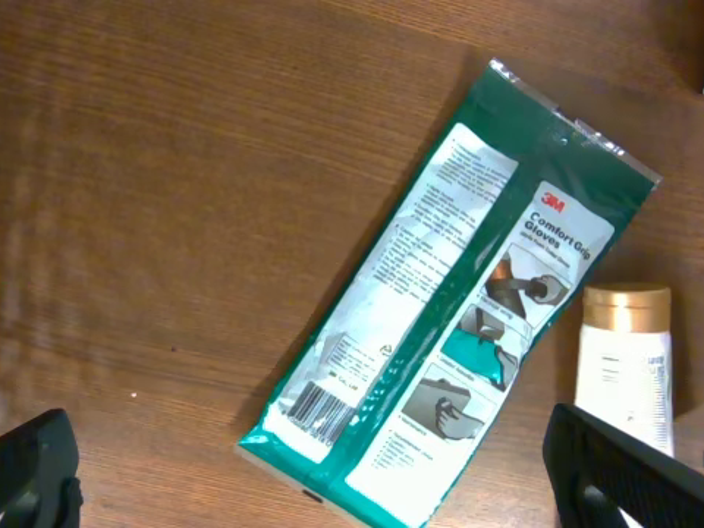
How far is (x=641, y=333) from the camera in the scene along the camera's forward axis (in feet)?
1.066

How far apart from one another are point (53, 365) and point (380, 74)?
11.76 inches

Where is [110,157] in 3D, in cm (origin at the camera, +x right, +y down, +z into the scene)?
(-16.2, -7.1, 30.6)

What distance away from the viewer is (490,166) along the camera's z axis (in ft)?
1.085

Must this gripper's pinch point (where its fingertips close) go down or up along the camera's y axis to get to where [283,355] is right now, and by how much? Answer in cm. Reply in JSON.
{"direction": "down", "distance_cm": 2.9}

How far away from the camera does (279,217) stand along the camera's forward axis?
1.057ft

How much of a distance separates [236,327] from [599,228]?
10.04 inches

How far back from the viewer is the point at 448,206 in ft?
1.076

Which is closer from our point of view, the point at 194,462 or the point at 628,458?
the point at 628,458

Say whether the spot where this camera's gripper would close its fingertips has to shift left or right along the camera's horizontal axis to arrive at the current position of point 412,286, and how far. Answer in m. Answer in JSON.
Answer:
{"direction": "right", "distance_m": 0.049}

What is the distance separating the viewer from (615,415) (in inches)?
12.52

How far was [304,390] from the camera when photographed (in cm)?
31.9

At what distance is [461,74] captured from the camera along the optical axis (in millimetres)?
334

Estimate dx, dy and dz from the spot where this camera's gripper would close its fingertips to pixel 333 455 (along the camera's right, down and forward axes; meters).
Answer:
(-0.004, 0.095, 0.226)

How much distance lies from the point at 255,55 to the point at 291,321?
7.18 inches

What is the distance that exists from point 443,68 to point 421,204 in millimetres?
96

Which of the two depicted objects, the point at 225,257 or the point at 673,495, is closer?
the point at 673,495

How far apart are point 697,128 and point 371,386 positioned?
296mm

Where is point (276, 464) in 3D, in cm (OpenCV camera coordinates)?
(-5.2, 13.7, 32.1)

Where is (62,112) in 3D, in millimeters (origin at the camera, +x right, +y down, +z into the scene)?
(-193, -101, 301)

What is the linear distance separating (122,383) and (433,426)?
0.213 m

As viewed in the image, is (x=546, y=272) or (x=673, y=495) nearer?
(x=673, y=495)

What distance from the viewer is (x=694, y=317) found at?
1.193 ft

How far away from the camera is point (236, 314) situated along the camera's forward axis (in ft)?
1.054

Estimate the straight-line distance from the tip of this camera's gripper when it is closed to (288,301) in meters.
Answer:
0.233
